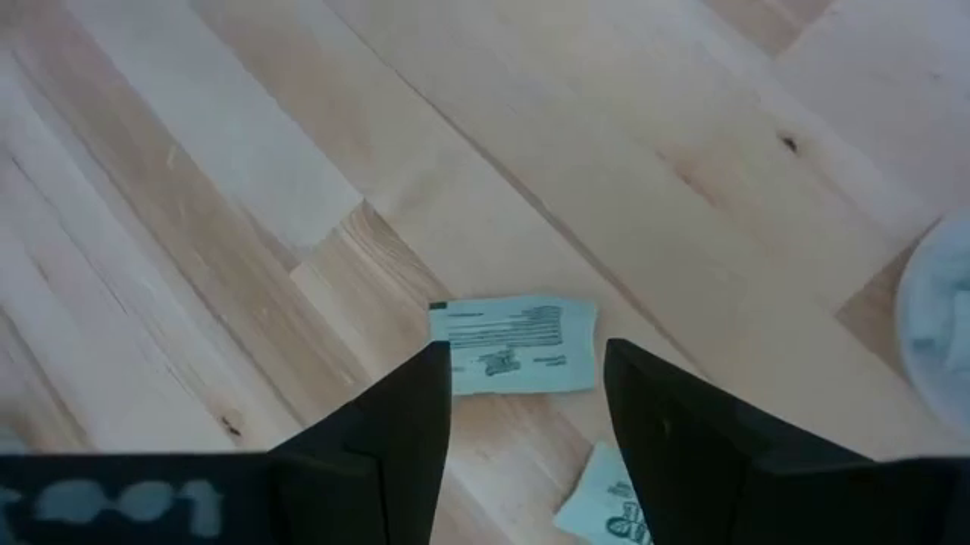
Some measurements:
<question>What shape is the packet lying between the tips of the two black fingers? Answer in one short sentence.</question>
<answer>The packet is rectangular.</answer>
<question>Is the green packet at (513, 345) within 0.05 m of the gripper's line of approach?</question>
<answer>yes</answer>
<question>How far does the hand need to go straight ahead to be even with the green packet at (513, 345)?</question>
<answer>0.058 m</answer>
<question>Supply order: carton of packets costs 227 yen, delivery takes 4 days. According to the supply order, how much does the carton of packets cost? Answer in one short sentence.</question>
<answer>The carton of packets costs 227 yen.</answer>
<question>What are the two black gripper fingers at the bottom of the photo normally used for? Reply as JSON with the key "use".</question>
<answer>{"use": "grasping and holding objects"}</answer>
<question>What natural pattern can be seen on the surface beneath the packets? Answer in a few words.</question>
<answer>Wood grain with knots</answer>
